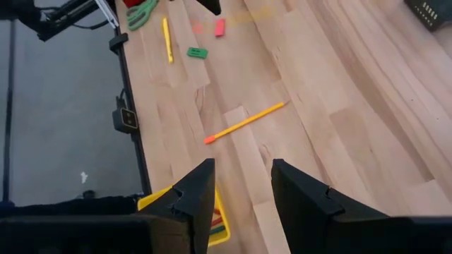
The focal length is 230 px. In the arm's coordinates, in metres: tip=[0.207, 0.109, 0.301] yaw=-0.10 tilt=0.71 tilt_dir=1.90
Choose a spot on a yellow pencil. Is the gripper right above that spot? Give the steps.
Yellow pencil: at (209, 140)
Going straight down, the gripper lands at: (290, 186)
Error right in the picture ≈ -0.151 m
Error up in the picture ≈ 0.091 m
Picture right, in the arm's axes = (cos(yaw), sin(yaw)) = (cos(-0.10), sin(-0.10)) = (0.995, -0.100)
Picture up, in the arm's axes = (-sin(yaw), cos(yaw)) = (0.100, 0.995)
Move = error right × picture right + error up × picture up = -0.151 × (0.995, -0.100) + 0.091 × (0.100, 0.995) = (-0.141, 0.106) m
New position = tip + move = (0.207, 0.109) + (-0.141, 0.106) = (0.066, 0.215) m
Length of the move = √((-0.141)² + 0.106²) = 0.176 m
Lined up (within 0.02 m)? 0.176 ≥ 0.02, so no
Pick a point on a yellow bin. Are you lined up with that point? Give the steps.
Yellow bin: at (222, 236)
Going straight down, the gripper lands at: (290, 186)
Error right in the picture ≈ -0.114 m
Error up in the picture ≈ -0.082 m
Picture right, in the arm's axes = (cos(yaw), sin(yaw)) = (cos(-0.10), sin(-0.10)) = (0.995, -0.100)
Picture up, in the arm's axes = (-sin(yaw), cos(yaw)) = (0.100, 0.995)
Move = error right × picture right + error up × picture up = -0.114 × (0.995, -0.100) + (-0.082) × (0.100, 0.995) = (-0.122, -0.070) m
New position = tip + move = (0.207, 0.109) + (-0.122, -0.070) = (0.085, 0.039) m
Length of the move = √((-0.122)² + (-0.070)²) = 0.141 m
Lined up (within 0.02 m)? 0.141 ≥ 0.02, so no
